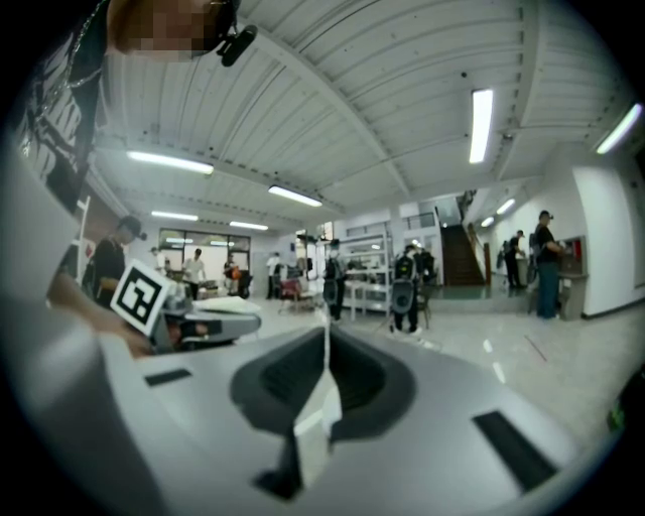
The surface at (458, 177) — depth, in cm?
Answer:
249.2 centimetres or so.
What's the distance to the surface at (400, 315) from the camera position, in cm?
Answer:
222.4 centimetres, roughly.
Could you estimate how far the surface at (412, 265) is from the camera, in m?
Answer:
The surface at (412, 265) sits about 2.040 metres away.
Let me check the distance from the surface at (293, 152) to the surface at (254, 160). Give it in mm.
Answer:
It comes to 686 millimetres.
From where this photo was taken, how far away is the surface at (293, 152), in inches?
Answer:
80.5 inches.
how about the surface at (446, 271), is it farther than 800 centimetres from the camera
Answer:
No
